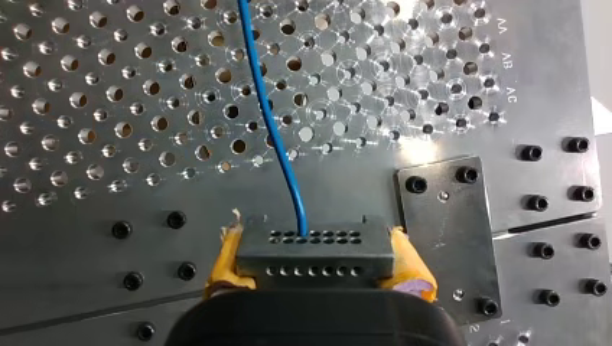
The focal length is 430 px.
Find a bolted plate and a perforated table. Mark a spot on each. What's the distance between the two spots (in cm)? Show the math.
Bolted plate: pixel (452, 238), depth ≈ 25.9 cm
Perforated table: pixel (87, 130), depth ≈ 24.2 cm
Offset in the image plane ≈ 21.7 cm
Depth offset = 25.9 − 24.2 = 1.7 cm
Total distance = √(offset in the image plane² + depth offset²) = √(21.7² + 1.7²) = 21.8 cm
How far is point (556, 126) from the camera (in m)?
0.26
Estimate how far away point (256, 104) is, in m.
0.25
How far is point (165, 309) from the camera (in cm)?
25.4
